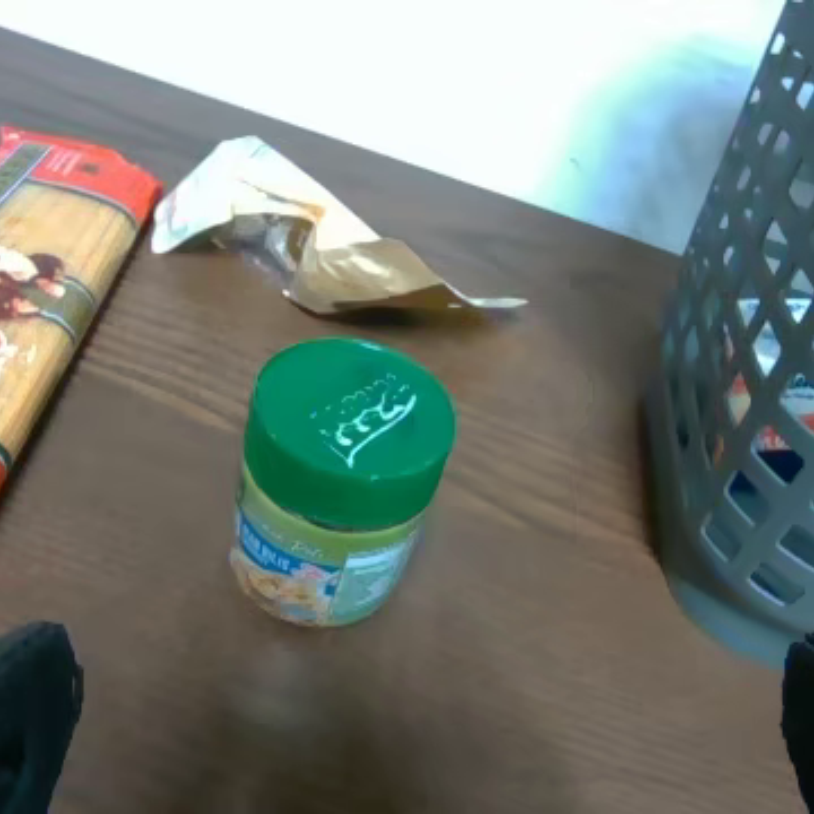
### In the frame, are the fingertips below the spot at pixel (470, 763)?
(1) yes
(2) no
2

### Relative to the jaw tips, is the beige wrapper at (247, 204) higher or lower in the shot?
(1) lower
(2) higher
2

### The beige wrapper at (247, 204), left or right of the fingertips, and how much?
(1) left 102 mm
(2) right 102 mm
1

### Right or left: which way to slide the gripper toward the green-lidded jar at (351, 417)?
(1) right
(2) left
2

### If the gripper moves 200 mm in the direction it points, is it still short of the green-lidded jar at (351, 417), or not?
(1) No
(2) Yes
1

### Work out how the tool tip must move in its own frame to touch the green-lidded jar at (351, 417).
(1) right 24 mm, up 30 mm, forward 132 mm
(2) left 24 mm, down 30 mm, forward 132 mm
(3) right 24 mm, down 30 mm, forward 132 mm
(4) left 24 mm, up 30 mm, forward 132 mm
2

